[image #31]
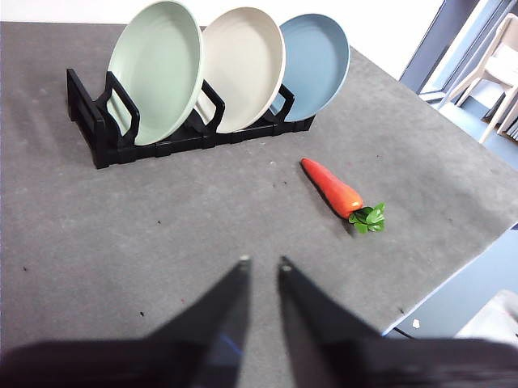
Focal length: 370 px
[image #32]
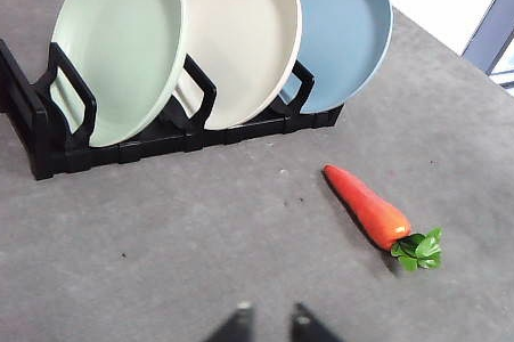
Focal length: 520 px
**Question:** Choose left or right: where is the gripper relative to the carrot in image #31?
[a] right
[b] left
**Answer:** [b]

